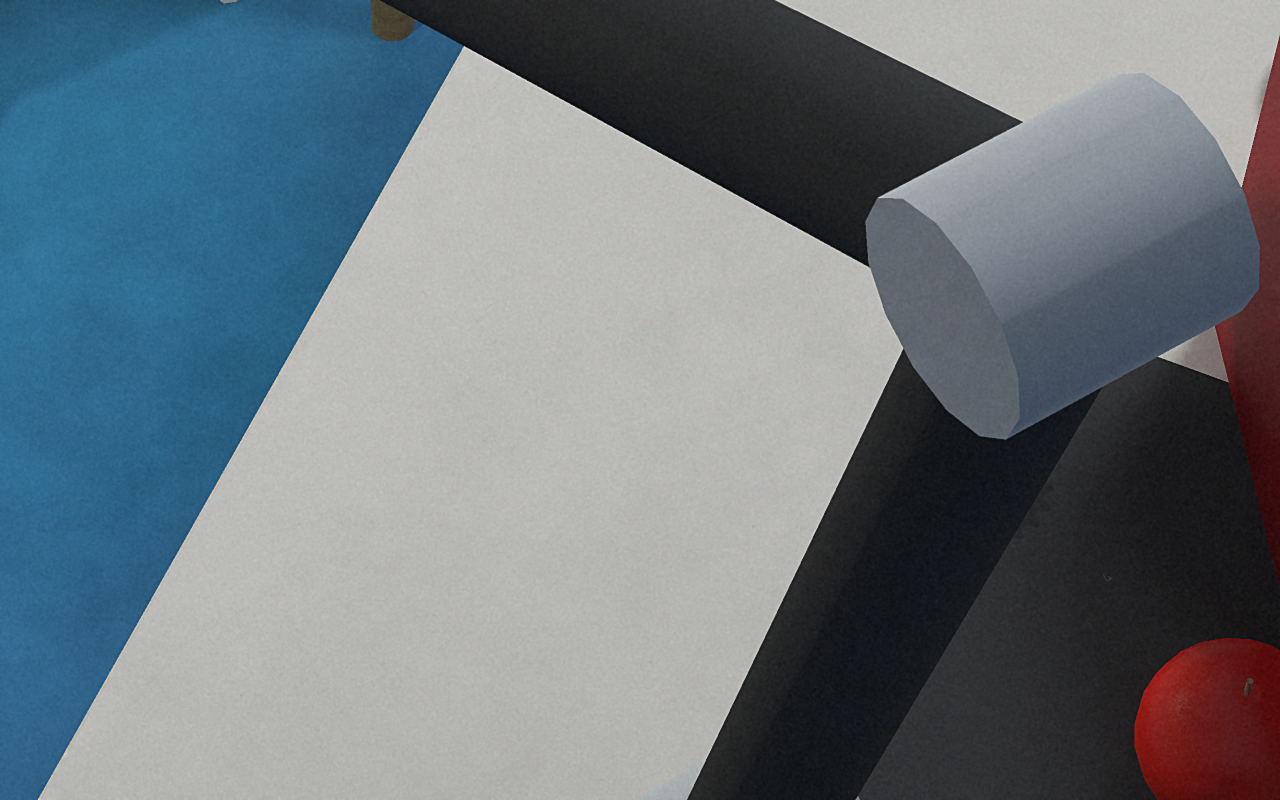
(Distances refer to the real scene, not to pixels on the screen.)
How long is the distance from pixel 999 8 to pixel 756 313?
201mm

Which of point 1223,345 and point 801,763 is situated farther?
point 1223,345

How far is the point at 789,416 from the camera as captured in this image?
1.892 meters

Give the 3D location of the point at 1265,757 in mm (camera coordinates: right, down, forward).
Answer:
(245, 140, 1737)

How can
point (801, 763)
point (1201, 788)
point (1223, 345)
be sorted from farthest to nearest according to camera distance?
1. point (1223, 345)
2. point (1201, 788)
3. point (801, 763)

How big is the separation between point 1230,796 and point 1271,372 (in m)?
0.190

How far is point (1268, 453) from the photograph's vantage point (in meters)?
1.848

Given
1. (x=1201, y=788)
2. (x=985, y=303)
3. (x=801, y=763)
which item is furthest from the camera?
(x=1201, y=788)

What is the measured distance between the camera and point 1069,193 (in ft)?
3.712

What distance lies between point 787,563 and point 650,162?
211 mm

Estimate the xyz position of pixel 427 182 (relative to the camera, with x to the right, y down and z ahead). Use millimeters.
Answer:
(-93, -96, 1951)

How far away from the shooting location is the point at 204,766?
1.797 metres

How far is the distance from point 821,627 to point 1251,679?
1.304 feet

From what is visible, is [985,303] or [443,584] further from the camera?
[443,584]

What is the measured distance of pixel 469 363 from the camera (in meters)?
1.902

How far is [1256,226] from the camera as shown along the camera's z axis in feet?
5.994

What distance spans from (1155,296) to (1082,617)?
0.717 meters

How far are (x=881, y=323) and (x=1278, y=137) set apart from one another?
0.220 m

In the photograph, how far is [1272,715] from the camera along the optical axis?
174.1 cm

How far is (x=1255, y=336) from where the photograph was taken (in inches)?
72.79

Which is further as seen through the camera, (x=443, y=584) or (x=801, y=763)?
(x=443, y=584)

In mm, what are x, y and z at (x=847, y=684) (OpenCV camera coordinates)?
(66, 90, 1410)

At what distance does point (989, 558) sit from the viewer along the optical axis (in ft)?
4.308
